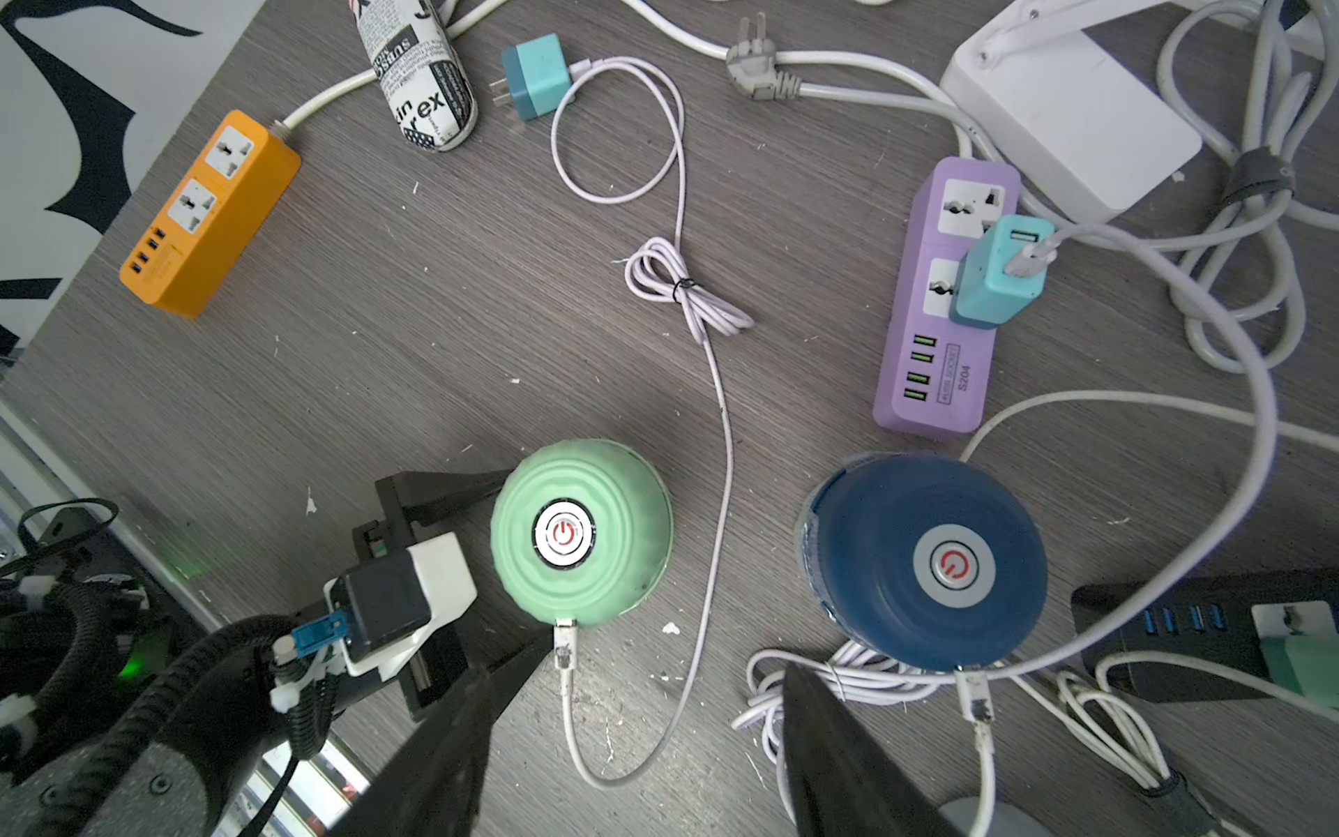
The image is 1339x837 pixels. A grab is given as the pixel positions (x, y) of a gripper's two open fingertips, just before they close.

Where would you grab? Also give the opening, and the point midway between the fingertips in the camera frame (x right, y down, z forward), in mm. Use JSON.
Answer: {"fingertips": [[666, 324], [708, 273]], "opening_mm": 44, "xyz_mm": [30, -81, 326]}

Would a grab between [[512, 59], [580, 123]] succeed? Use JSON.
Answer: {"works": true}

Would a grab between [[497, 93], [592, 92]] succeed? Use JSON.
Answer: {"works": false, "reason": "finger_hits_object"}

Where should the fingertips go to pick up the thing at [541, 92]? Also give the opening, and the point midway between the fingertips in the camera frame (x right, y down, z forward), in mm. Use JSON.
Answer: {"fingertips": [[522, 132], [573, 49]], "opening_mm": 74, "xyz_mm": [-75, -242, 366]}

